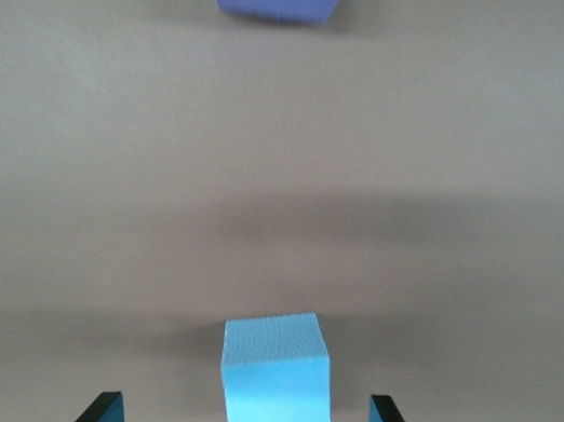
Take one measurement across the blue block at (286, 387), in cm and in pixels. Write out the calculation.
Real size ≈ 5.8 cm
Edges: (223, 393), (330, 384)
Size in the image = √((330 - 223)² + (393 - 384)²) = 107 px
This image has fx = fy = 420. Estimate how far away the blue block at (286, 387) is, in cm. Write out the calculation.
Distance from the camera = focal length × real size / size in the image = 420 × 5.8 / 107 = 22.8 cm
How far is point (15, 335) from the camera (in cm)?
26.8
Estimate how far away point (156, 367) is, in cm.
28.2
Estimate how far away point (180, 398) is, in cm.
28.9
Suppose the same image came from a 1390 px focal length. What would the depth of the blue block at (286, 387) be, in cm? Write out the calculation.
Distance from the camera = focal length × real size / size in the image = 1390 × 5.8 / 107 = 75.3 cm
